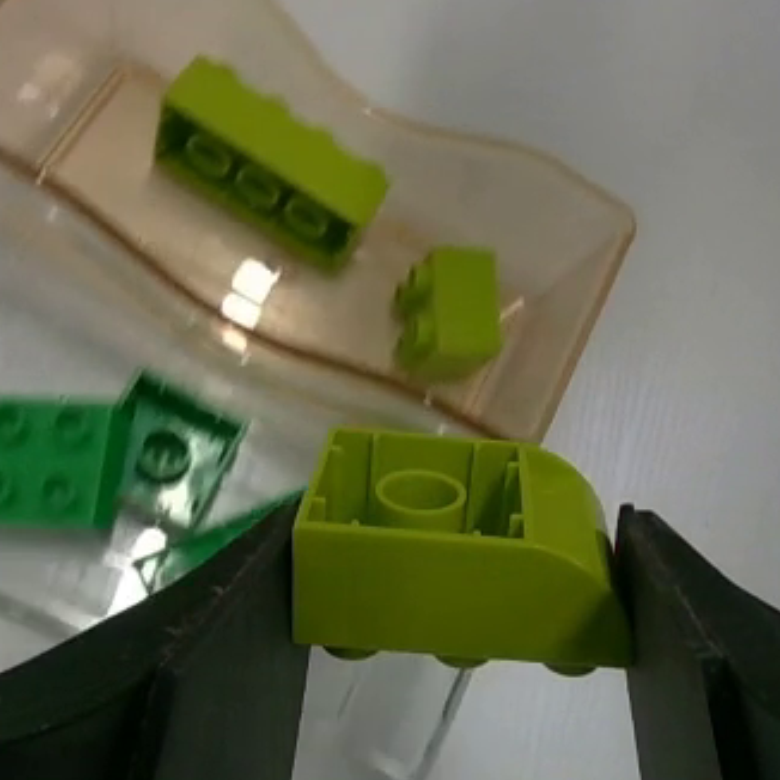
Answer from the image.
Q: Keeping the camera still, which direction would the tan-orange container seen at (573,297) have to move to be centred left-to-right in the image? Answer left or right. Format: JSON
A: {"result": "left"}
Q: Is the yellow-green lego seen at (455,549) more than 30 mm wide? Format: JSON
A: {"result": true}
Q: Relative to the yellow-green lego seen at (455,549), tell me if the tan-orange container seen at (573,297) is right or left in the image. Format: JSON
A: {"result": "right"}
Q: If the yellow-green lego seen at (455,549) were pushed to the tan-orange container seen at (573,297), would it move closer to the viewer or farther from the viewer? Format: JSON
A: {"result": "farther"}
Q: Which direction on screen, down or up, brings the yellow-green lego seen at (455,549) to the tan-orange container seen at (573,297)? Format: JSON
A: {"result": "up"}
